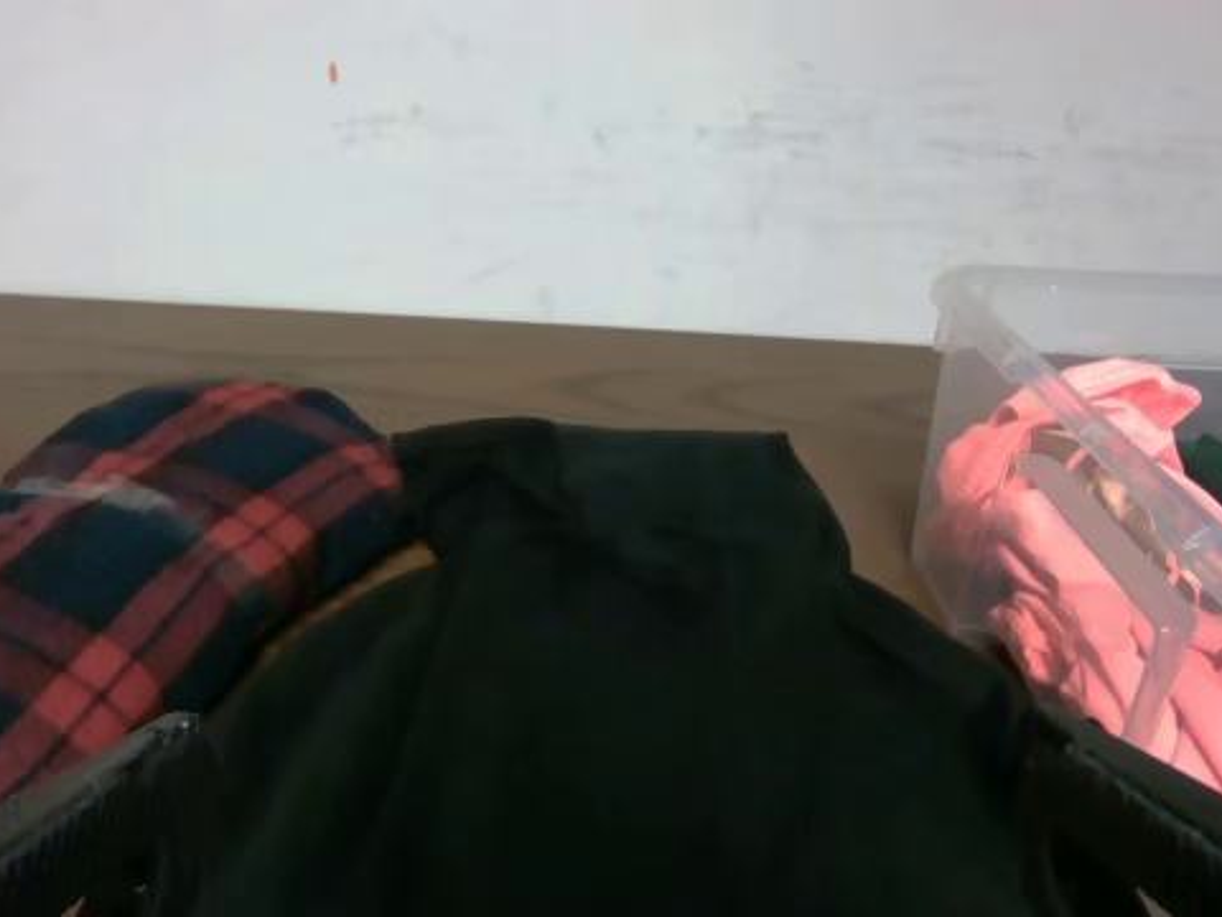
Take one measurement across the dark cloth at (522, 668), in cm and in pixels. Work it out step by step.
Actual size ≈ 24.2 cm
Opposite edges: (268, 668), (994, 668)
Apparent size = 994 - 268 = 726 px
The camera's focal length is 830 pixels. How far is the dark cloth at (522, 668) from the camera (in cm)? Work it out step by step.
Distance = focal length * actual size / apparent size = 830 * 24.2 / 726 = 27.7 cm
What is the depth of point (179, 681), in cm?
26.0
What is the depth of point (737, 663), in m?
0.276
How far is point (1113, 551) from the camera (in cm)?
23.1
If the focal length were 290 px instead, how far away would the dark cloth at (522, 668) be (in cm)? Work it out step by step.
Distance = focal length * actual size / apparent size = 290 * 24.2 / 726 = 9.7 cm
